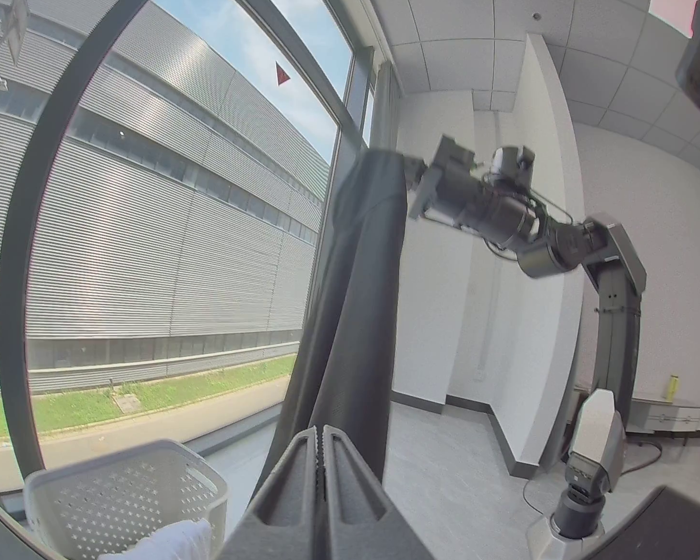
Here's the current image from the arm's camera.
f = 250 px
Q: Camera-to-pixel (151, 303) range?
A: Roughly 61 centimeters
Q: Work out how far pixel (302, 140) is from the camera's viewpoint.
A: Roughly 120 centimeters
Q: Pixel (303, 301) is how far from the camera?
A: Roughly 137 centimeters
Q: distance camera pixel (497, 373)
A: Roughly 173 centimeters
